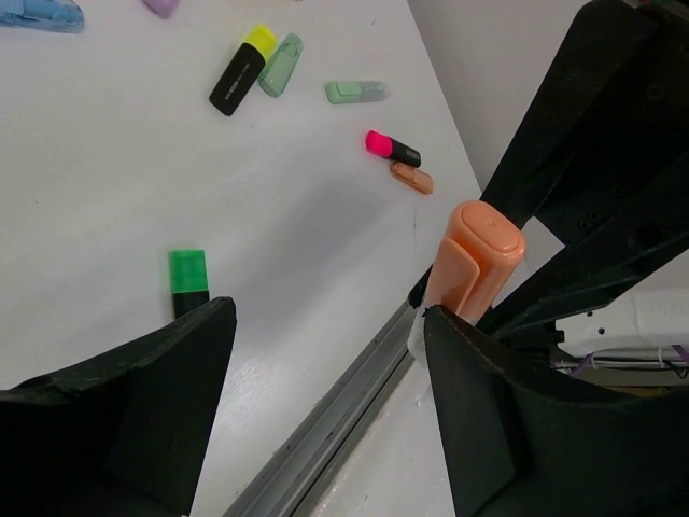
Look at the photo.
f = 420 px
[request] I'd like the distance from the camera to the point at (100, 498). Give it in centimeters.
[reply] 7.4 cm
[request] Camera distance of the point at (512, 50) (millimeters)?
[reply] 657 mm
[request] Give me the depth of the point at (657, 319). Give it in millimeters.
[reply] 418 mm
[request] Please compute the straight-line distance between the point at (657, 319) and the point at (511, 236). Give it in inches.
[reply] 16.0 in
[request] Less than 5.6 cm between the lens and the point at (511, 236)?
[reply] no
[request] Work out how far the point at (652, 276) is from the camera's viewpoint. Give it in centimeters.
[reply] 69.1 cm
